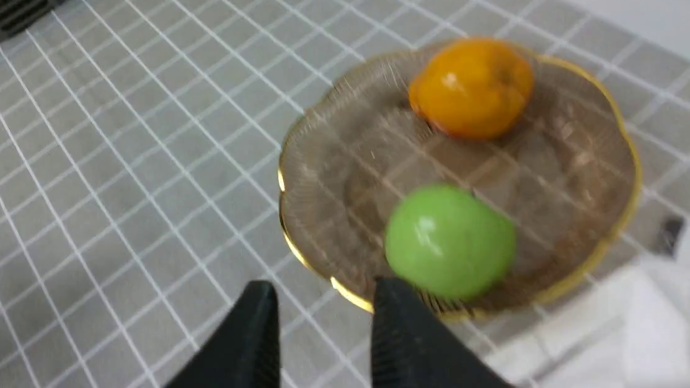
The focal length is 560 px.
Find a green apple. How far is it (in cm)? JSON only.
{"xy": [451, 238], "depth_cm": 32.7}
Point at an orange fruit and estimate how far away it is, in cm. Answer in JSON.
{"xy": [470, 91], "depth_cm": 39.5}
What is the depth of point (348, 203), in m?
0.45
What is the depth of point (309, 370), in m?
0.39
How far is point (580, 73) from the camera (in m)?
0.41
